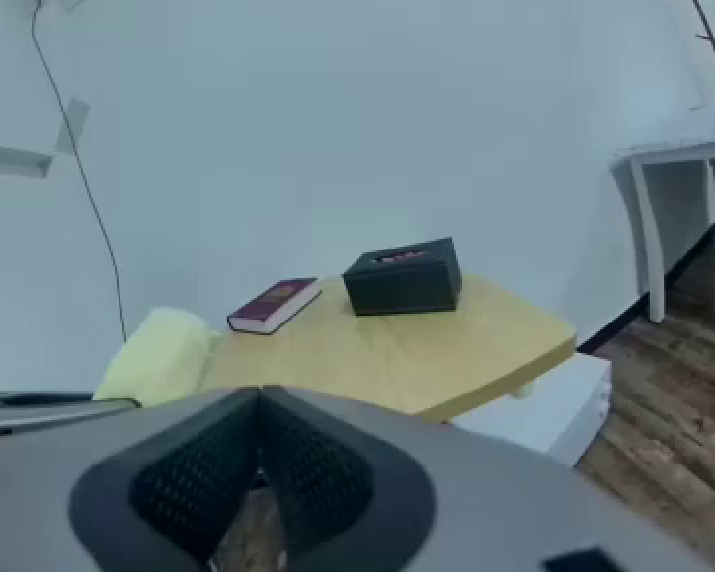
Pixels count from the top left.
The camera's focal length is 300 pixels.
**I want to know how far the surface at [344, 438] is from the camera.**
7.8 cm

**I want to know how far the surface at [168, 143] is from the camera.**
72.6 cm

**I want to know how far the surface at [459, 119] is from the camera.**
88.8 cm

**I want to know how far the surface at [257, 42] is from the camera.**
71.0 cm

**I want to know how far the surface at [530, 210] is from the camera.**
100.5 cm

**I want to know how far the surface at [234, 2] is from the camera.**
65.5 cm

